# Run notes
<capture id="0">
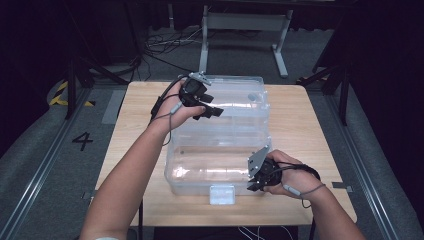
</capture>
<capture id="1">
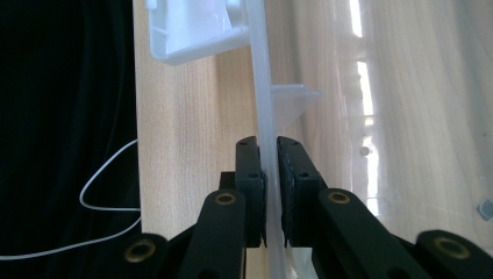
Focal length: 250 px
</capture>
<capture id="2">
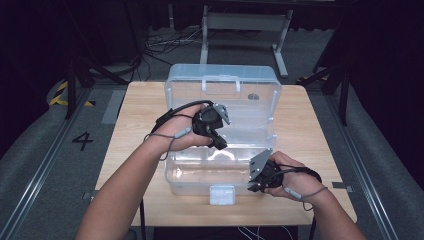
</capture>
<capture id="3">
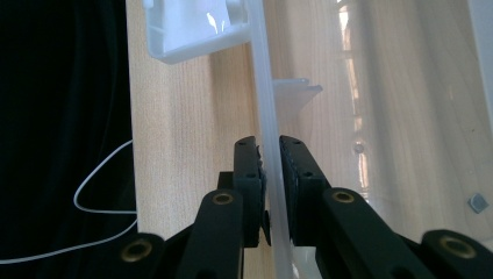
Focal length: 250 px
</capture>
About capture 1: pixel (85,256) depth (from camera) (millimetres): 195
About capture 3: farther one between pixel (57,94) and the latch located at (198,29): pixel (57,94)
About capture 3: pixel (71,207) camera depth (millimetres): 179
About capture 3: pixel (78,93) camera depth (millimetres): 184
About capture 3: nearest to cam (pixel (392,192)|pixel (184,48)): pixel (184,48)
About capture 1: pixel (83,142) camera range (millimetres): 184
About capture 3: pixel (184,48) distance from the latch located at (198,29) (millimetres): 9
